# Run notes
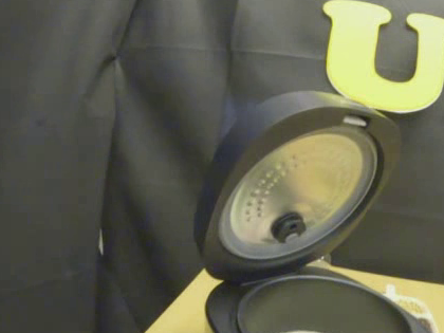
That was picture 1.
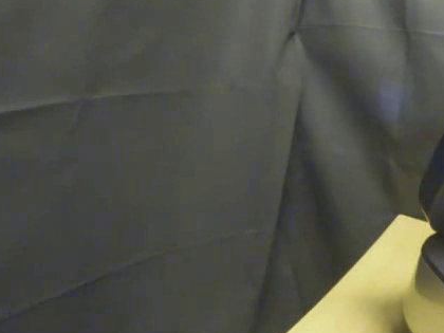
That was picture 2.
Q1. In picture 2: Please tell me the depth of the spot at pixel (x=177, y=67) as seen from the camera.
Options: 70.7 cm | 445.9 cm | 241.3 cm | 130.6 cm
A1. 70.7 cm

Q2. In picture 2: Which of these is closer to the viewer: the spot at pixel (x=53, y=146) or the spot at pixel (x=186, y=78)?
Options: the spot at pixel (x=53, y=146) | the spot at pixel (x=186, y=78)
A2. the spot at pixel (x=53, y=146)

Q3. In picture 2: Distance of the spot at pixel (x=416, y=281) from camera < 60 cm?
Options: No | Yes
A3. Yes

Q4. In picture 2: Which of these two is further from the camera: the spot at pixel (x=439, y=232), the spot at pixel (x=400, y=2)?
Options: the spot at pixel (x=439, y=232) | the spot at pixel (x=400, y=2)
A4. the spot at pixel (x=400, y=2)

